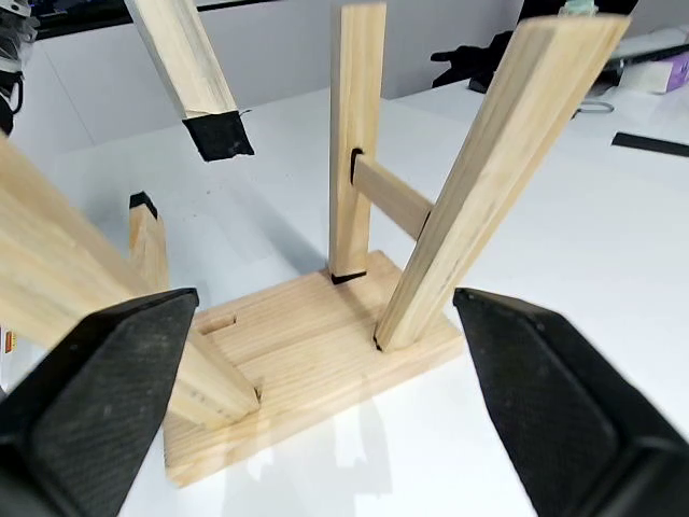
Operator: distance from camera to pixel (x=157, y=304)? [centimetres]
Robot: 8.1
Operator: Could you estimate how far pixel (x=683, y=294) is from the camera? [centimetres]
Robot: 29.8
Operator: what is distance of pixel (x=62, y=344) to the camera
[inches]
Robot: 2.4
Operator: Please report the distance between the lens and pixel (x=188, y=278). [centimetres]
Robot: 38.3
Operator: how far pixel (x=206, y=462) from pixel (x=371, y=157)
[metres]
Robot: 0.241
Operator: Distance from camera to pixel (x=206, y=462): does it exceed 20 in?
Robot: Nope.
